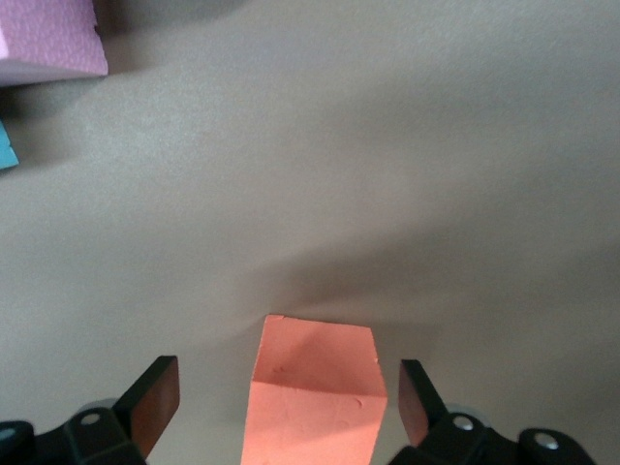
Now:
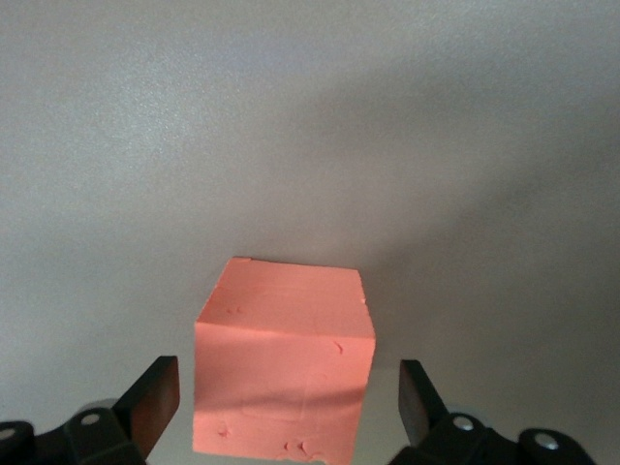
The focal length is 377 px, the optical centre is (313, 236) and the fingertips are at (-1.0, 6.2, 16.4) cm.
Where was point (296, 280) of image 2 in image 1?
[322, 338]
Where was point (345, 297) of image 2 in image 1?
[362, 356]
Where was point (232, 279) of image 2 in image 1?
[272, 338]
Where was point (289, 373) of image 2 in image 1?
[319, 422]
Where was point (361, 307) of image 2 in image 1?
[375, 366]
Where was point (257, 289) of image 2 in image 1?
[292, 347]
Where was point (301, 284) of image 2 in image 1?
[326, 342]
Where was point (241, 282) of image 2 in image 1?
[280, 341]
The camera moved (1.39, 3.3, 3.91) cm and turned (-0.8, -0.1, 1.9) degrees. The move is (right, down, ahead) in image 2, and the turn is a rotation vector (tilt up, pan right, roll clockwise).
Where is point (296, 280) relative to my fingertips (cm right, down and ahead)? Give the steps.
Same point in image 1: (322, 338)
Lens distortion: small
With the camera's turn undone = (322, 338) rotated by (0.8, 0.1, -1.9) degrees = (326, 332)
Parallax in y = 332 - 280 = 52 px
Pixels from centre = 332 - 236 = 96 px
Depth = (focal length · move down - pixels from centre · move ahead) / parallax = (377 · 3.3 - 96 · 3.91) / 52 = (1244.1 - 375.36) / 52 = 868.74 / 52 = 16.7 cm
Right of the camera = (x - centre x) · depth / focal length = (296 - 313) · 16.7 / 377 = -0.8 cm
Down from the camera = (y - centre y) · depth / focal length = (280 - 236) · 16.7 / 377 = 1.9 cm
From the fingertips = (right, down, depth) - fingertips = (-0.8, 1.9, 16.7) - (-1.0, 6.2, 16.4) = (0.2, -4.3, 0.3) cm
Is that point where the fingertips would close? no
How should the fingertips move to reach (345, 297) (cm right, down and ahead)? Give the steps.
Same point in image 1: (362, 356)
Lens distortion: small
With the camera's turn undone = (362, 356) rotated by (0.8, 0.1, -1.9) degrees = (366, 349)
Parallax in y = 349 - 297 = 52 px
Pixels from centre = 349 - 236 = 113 px
Depth = (focal length · move down - pixels from centre · move ahead) / parallax = (377 · 3.3 - 113 · 3.91) / 52 = (1244.1 - 441.83) / 52 = 802.27 / 52 = 15.4 cm
Right of the camera = (x - centre x) · depth / focal length = (345 - 313) · 15.4 / 377 = 1.3 cm
Down from the camera = (y - centre y) · depth / focal length = (297 - 236) · 15.4 / 377 = 2.5 cm
From the fingertips = (right, down, depth) - fingertips = (1.3, 2.5, 15.4) - (-1.0, 6.2, 16.4) = (2.3, -3.7, -1.0) cm
Is that point where the fingertips would close? no
